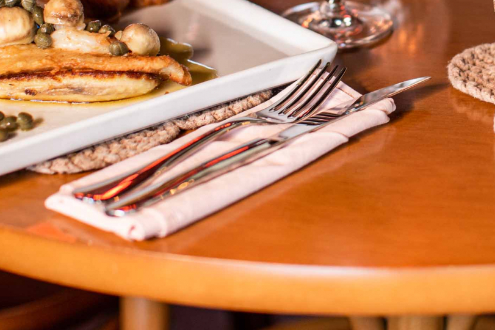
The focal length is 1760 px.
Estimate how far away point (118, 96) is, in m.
0.966
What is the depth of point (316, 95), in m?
0.982
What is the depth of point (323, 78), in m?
0.994
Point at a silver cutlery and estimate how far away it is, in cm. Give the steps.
Position in the image: (245, 153)
Edge pixels: (104, 211), (426, 77)
Size in pixels = sqrt((426 - 104)^2 + (211 - 77)^2) = 349 px
True size: about 18.3 cm
Distance = focal length * true size / size in pixels = 1760 * 18.3 / 349 = 92.3 cm
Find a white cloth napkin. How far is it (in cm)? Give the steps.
Position in the image: (220, 184)
Edge pixels: (49, 209), (393, 109)
Size in pixels = sqrt((393 - 49)^2 + (209 - 109)^2) = 358 px
True size: about 18.6 cm
Distance = focal length * true size / size in pixels = 1760 * 18.6 / 358 = 91.4 cm
